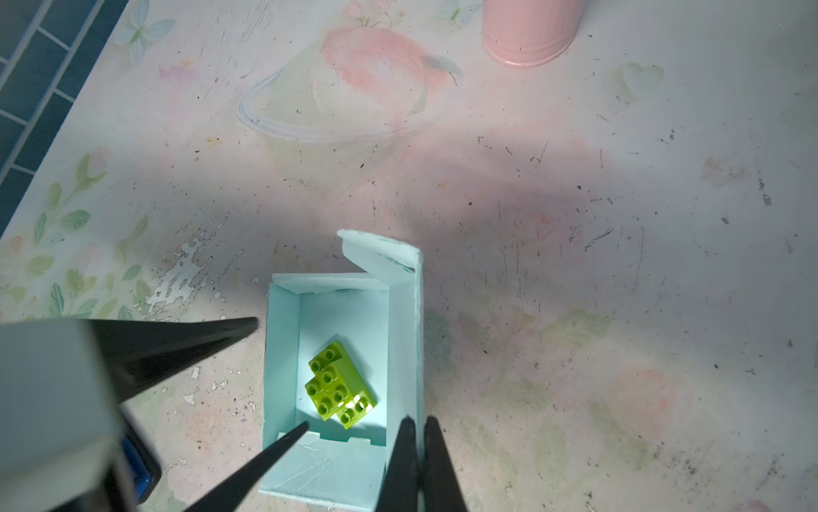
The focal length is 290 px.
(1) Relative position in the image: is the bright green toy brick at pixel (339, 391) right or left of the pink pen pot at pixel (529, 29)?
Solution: left
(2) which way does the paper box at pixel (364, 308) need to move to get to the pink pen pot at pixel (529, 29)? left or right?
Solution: right
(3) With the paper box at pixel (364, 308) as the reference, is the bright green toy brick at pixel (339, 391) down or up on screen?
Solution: down
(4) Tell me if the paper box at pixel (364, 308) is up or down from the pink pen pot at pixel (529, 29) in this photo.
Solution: down
